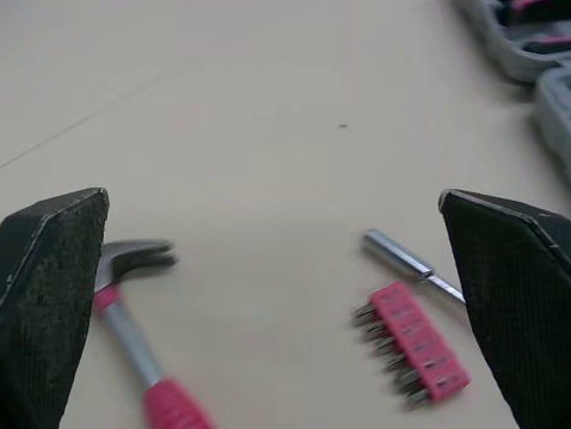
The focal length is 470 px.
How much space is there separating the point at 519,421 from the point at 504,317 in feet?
0.052

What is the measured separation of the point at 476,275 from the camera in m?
0.087

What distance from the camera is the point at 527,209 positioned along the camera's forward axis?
0.259 ft

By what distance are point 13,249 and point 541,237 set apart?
0.076 m

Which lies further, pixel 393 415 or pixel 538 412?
pixel 393 415

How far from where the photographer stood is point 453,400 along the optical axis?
7.29 inches

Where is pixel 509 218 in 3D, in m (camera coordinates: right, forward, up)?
(0.036, 0.078, -0.001)

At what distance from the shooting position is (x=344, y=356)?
203 mm

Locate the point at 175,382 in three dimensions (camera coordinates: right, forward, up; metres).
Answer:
(-0.048, 0.195, -0.072)

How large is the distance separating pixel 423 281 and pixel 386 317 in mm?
31

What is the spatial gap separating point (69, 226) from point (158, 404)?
0.450ft

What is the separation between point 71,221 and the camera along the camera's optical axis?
75 millimetres

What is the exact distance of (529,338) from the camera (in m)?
0.071

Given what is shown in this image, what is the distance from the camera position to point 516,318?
7.4cm

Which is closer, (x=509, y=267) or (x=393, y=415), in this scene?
(x=509, y=267)

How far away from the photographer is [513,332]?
0.245 ft

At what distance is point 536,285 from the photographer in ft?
0.229

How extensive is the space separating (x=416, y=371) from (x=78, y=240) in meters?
0.156

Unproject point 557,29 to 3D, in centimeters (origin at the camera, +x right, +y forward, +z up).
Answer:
(16.8, 30.6, 11.5)

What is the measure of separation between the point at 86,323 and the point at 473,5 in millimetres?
331
